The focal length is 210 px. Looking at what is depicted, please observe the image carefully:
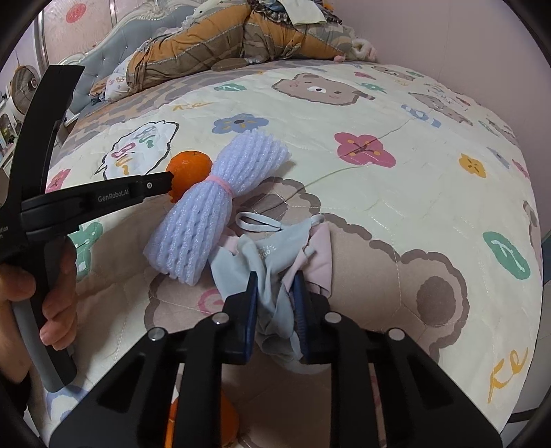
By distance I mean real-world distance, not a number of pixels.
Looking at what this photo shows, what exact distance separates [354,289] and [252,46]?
1.10m

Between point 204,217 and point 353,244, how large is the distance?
0.11 meters

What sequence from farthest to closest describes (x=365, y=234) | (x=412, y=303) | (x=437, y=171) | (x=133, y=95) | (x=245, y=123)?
1. (x=133, y=95)
2. (x=245, y=123)
3. (x=437, y=171)
4. (x=365, y=234)
5. (x=412, y=303)

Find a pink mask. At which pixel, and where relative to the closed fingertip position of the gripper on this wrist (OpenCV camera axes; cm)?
(322, 262), offset (2.8, -1.2, 0.0)

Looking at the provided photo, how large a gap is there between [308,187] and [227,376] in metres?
0.17

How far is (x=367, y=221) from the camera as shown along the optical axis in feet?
0.54

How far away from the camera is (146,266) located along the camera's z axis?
14.8 cm

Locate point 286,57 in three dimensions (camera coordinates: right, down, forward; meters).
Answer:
(0.046, -0.845, 0.831)

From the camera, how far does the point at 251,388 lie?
0.09 m

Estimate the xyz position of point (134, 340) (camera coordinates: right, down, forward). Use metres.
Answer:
(-0.101, 0.083, 0.109)

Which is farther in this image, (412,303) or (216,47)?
(216,47)

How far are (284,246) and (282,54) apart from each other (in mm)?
1106

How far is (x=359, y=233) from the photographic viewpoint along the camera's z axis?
157mm

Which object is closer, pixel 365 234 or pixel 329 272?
pixel 329 272

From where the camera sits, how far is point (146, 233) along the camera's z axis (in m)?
0.17

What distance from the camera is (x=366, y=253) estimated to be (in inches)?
5.72

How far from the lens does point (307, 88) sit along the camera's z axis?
39.5 cm

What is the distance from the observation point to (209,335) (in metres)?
0.07

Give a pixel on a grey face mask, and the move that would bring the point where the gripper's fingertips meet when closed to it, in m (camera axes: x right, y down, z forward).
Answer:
(272, 272), offset (-0.003, -0.009, -0.013)
